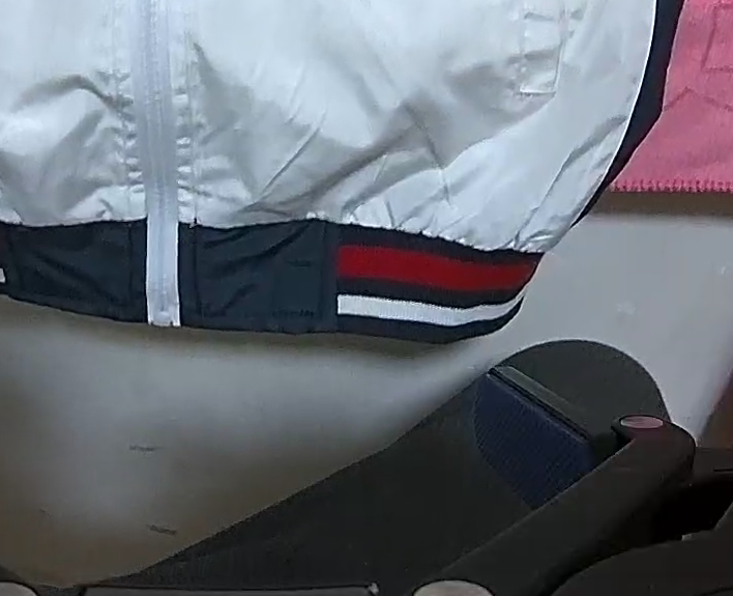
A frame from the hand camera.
Between point 631,37 and point 605,211, the greater distance from the camera belongs to point 605,211.
Comparing point 84,532 with point 480,235, the object at greater depth is point 84,532.
The camera sees point 183,247 at a depth of 31 cm.
